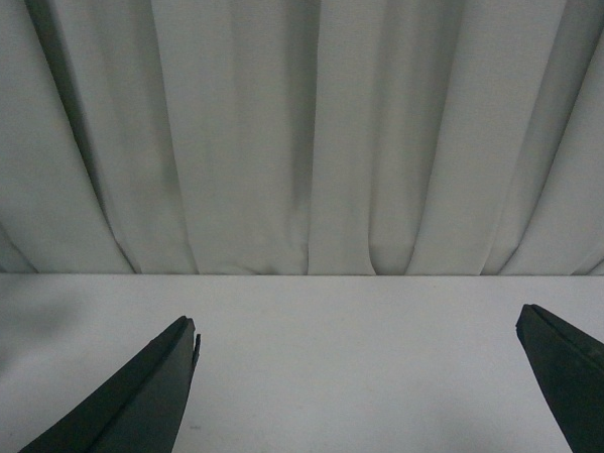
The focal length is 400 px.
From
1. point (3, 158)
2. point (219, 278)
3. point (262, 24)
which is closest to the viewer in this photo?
point (262, 24)

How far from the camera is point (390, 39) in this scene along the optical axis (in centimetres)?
34.0

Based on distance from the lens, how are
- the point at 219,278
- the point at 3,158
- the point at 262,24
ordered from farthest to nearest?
the point at 219,278 → the point at 3,158 → the point at 262,24

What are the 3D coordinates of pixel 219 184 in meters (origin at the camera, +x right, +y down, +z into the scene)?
(-0.086, -0.044, 0.420)

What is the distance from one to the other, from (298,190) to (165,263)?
0.670 ft

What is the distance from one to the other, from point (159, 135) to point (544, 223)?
42.2 centimetres

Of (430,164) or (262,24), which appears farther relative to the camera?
(430,164)

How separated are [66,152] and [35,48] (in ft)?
0.321

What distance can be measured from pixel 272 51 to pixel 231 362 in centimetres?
29.6

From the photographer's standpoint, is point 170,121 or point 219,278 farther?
point 219,278

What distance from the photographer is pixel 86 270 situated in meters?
0.520

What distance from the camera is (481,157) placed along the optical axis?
382mm

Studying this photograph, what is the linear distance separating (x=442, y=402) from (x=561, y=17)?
13.10 inches

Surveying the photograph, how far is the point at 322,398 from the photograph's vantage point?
364 millimetres

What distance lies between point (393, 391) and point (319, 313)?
0.404 feet

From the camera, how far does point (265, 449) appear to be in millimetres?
324

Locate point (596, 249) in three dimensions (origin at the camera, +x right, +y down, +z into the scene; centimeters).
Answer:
(34.6, 2.7, 46.3)

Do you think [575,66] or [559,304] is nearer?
[575,66]

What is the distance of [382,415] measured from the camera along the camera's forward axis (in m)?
0.348

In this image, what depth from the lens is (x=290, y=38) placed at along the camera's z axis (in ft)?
1.134

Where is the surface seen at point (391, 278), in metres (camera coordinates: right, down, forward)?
(0.113, 0.066, 0.503)

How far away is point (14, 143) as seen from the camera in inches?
15.90

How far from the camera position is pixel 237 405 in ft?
1.179
